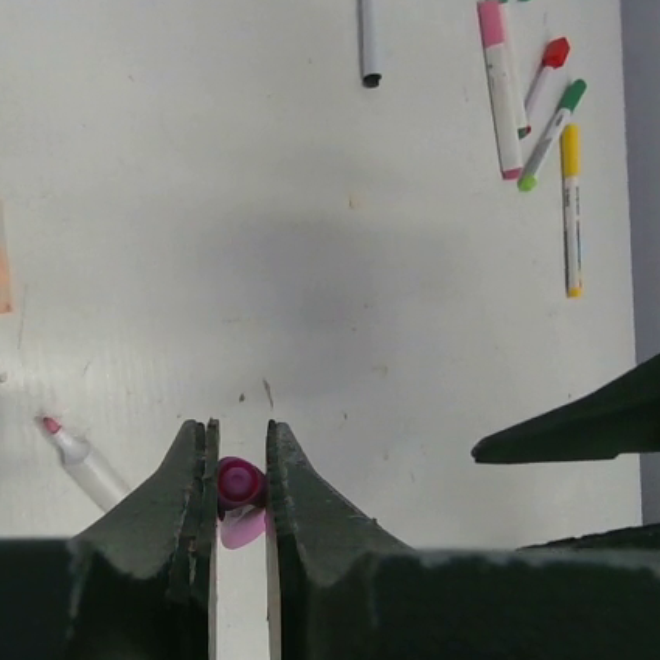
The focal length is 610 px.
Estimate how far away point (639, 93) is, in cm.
60.4
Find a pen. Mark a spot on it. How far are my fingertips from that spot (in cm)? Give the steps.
Where the fingertips would meet: pixel (246, 435), depth ≈ 14.9 cm
Pen: pixel (572, 134), depth ≈ 49.1 cm
Forward = object depth - fingertip depth = 49.1 - 14.9 = 34.2 cm
Right of the fingertips ≈ 26.5 cm
Down from the fingertips ≈ -20.3 cm
Distance = sqrt(forward^2 + right^2 + down^2) = sqrt(34.2^2 + 26.5^2 + (-20.3)^2) = 47.8 cm
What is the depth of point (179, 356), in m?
0.263
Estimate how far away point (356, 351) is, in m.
0.336
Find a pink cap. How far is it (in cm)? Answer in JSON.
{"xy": [491, 20], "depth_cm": 41.6}
